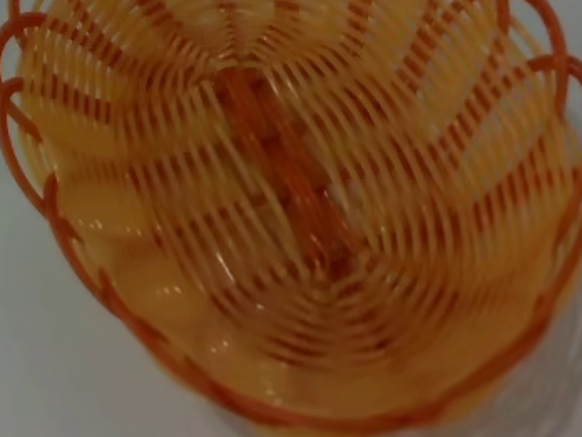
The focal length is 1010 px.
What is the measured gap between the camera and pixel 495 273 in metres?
0.268

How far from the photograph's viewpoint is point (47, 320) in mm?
286

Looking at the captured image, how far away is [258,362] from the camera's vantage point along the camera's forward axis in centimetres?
26.3

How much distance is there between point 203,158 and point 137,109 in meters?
0.027

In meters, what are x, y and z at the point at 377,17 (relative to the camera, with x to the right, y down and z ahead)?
(0.026, -0.061, 0.309)

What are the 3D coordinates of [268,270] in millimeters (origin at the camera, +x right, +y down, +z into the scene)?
(-6, 14, 276)

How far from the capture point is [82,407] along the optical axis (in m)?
0.271

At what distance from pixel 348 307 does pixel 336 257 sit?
1.5cm

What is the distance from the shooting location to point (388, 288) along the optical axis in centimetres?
27.3

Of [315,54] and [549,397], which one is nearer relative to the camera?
[549,397]

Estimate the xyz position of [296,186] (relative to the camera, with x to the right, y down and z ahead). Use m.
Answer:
(0.002, -0.009, 0.282)

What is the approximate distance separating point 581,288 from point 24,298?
0.513 feet

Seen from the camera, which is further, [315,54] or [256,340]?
[315,54]

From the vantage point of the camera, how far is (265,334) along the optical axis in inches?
10.55

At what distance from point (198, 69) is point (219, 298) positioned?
78mm

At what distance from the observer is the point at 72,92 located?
0.948ft

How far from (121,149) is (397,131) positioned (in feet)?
0.260

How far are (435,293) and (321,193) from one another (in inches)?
1.67

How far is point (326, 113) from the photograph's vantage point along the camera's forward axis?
299 mm

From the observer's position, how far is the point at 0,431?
0.879 ft
